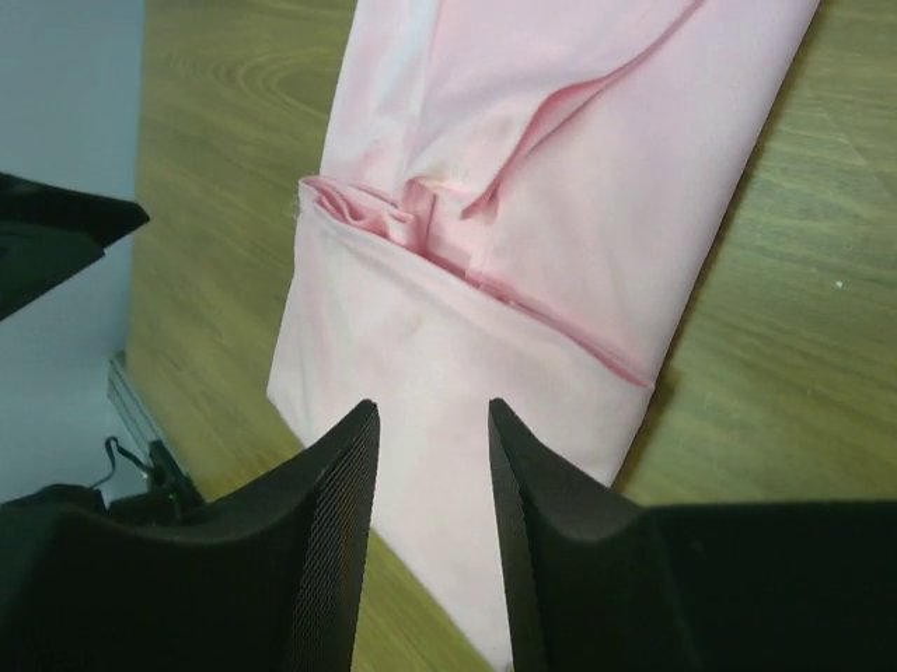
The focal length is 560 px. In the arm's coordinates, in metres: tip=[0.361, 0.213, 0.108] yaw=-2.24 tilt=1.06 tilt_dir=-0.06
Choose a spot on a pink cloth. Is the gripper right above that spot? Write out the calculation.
Pink cloth: at (515, 203)
Where the gripper would land: (598, 377)
Offset right in the picture ≈ -0.040 m
Offset up in the picture ≈ 0.069 m
Picture right, in the arm's axes = (cos(yaw), sin(yaw)) = (cos(-2.24), sin(-2.24)) = (-0.620, -0.784)
Picture up, in the arm's axes = (-sin(yaw), cos(yaw)) = (0.784, -0.620)
Move = offset right · picture right + offset up · picture up = -0.040 · (-0.620, -0.784) + 0.069 · (0.784, -0.620) = (0.079, -0.011) m
Target = tip + move = (0.361, 0.213) + (0.079, -0.011) = (0.440, 0.202) m
Length of the move = √(0.079² + (-0.011)²) = 0.080 m
Lined up (within 0.02 m)? 0.080 ≥ 0.02, so no
